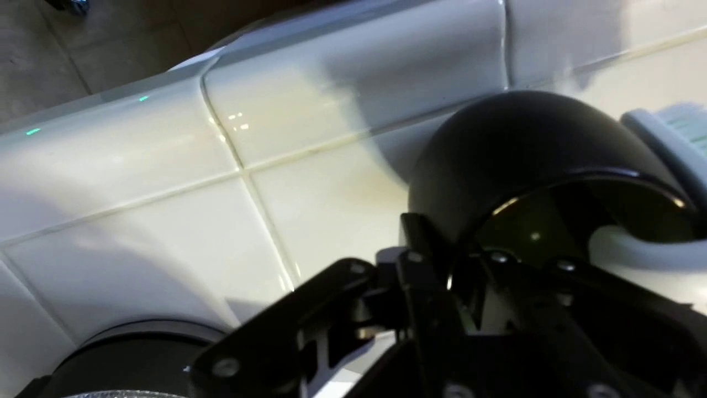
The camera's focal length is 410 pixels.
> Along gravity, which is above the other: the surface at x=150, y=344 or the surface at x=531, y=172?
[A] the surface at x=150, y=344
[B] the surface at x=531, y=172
B
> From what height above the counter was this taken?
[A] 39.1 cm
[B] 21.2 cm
B
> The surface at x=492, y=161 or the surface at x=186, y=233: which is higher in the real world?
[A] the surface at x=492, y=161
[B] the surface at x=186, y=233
A
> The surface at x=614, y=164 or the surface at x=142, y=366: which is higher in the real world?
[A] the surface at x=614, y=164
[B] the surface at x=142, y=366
A
